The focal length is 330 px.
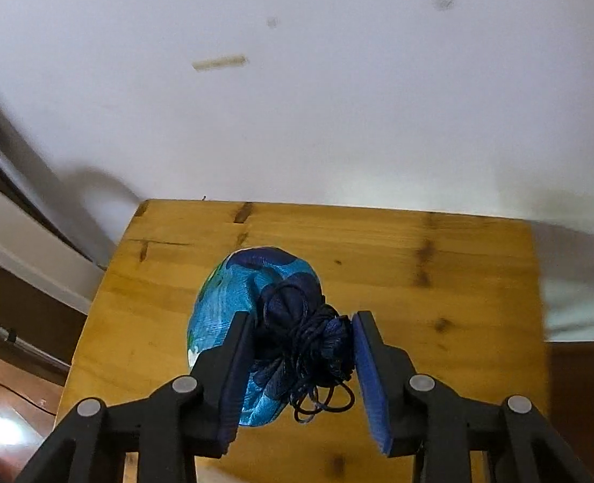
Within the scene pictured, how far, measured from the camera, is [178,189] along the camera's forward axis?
20.84 inches

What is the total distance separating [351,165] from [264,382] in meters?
0.339

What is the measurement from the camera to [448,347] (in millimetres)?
350

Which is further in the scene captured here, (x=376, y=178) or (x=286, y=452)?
(x=376, y=178)

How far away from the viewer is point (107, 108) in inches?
15.74

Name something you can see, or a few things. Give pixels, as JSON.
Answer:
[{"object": "rounded blue fabric pouch", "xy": [245, 302]}]

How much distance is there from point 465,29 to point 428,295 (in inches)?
11.98

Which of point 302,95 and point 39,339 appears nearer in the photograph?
point 302,95

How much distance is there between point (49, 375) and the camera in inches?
31.83

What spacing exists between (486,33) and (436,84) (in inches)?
3.09

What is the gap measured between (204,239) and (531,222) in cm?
50.0

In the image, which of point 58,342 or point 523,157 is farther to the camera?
point 58,342

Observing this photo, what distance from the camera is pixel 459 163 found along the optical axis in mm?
359

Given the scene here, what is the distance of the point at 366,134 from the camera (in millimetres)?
362

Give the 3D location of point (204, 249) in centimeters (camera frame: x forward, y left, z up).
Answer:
(48.1, 13.8, -1.2)

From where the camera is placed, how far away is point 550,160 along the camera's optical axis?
309mm

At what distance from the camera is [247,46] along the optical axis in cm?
29.6

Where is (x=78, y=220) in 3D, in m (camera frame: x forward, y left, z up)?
(0.750, 0.587, 0.050)
